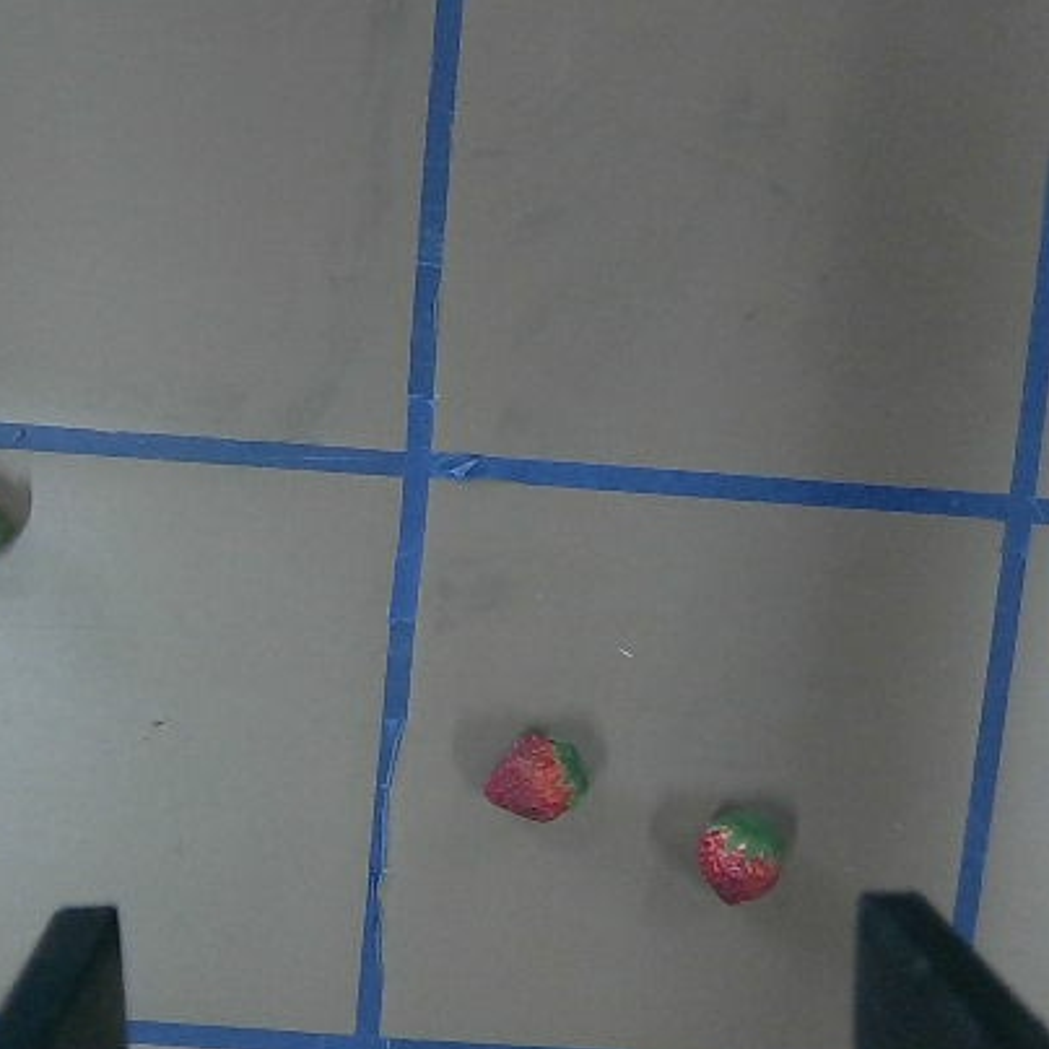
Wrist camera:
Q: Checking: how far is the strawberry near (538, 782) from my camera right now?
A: About 44.9 centimeters.
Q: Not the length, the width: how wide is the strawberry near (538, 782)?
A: Probably around 3.1 centimeters.
